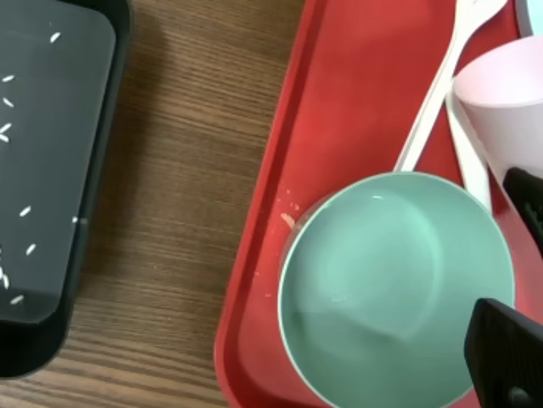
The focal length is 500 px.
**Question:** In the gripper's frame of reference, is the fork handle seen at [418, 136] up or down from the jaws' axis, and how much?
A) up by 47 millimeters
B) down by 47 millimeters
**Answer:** B

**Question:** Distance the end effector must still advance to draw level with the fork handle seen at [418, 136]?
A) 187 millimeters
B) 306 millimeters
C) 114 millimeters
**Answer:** A

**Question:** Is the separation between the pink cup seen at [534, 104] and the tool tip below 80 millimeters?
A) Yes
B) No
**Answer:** B

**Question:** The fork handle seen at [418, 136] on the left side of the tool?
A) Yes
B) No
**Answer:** B

